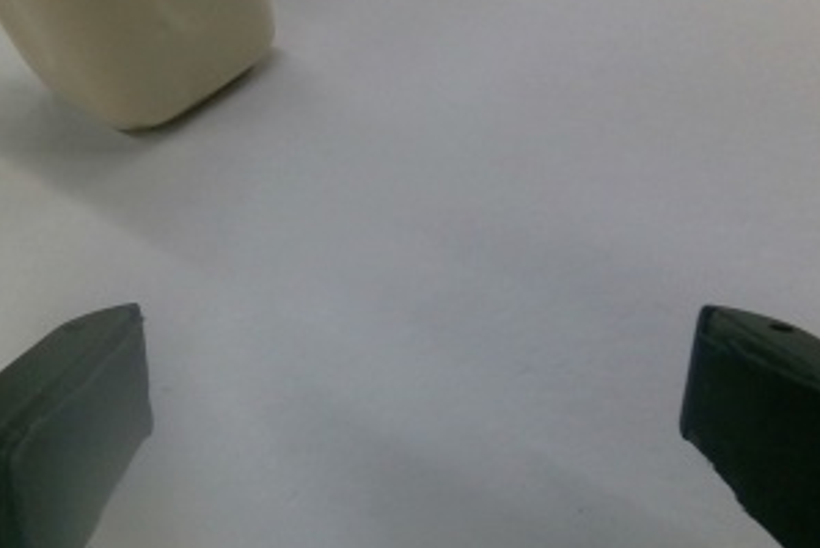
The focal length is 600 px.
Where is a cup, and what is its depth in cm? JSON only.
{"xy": [136, 31], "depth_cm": 18.6}
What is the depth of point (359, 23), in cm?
24.9
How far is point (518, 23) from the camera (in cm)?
23.5
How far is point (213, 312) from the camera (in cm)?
16.4
